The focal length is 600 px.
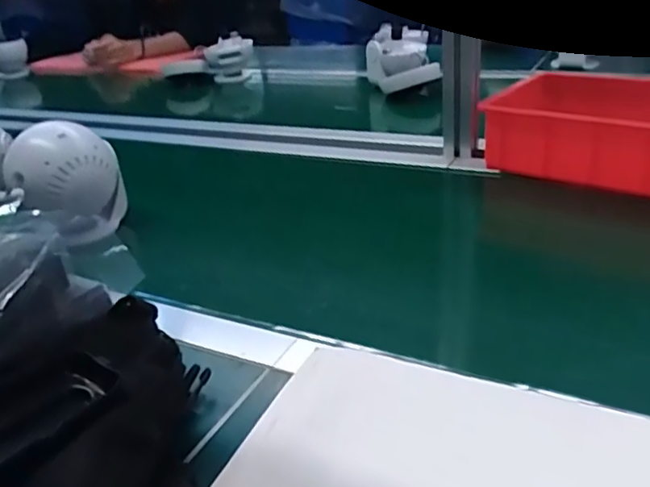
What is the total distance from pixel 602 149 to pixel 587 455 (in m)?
0.400

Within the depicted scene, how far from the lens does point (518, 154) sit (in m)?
0.719

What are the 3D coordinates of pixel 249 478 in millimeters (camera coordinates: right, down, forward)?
(-45, 141, 359)

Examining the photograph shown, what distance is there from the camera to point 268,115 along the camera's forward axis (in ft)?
4.399

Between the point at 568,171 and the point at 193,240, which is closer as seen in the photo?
the point at 568,171

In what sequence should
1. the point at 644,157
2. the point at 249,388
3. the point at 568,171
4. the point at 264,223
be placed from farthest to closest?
1. the point at 264,223
2. the point at 568,171
3. the point at 644,157
4. the point at 249,388

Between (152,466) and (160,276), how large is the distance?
0.406 m

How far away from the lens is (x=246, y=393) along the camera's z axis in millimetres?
426

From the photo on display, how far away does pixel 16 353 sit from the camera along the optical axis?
396mm

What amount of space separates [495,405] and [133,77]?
1.470 meters

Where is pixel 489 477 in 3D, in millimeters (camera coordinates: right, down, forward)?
(99, 140, 358)

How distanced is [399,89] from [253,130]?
295mm

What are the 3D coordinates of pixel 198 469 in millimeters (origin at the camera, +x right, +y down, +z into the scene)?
(-78, 139, 368)

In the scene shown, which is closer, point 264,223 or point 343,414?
point 343,414

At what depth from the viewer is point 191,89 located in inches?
54.81

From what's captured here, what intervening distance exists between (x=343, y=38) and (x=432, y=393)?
213.2cm

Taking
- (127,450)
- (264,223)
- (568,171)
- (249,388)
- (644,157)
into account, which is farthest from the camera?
(264,223)

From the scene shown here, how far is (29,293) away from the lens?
1.368ft

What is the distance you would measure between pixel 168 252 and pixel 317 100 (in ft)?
1.945

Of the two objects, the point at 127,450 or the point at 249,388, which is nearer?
the point at 127,450

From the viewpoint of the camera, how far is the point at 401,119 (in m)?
1.189

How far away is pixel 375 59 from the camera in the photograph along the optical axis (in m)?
1.128

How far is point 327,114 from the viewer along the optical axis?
1.256 metres
